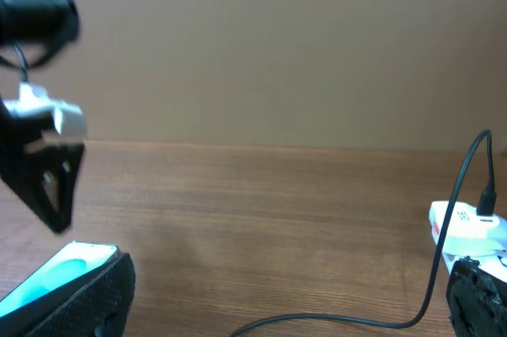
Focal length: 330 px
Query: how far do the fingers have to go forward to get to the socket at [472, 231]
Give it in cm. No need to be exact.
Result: approximately 19 centimeters
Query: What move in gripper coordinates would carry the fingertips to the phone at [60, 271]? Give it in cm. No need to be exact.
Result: 25 centimeters left, 18 centimeters down and 19 centimeters forward
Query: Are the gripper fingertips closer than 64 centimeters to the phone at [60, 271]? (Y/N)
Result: Y
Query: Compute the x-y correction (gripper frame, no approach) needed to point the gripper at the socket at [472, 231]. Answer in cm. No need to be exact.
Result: 18 centimeters right and 13 centimeters down
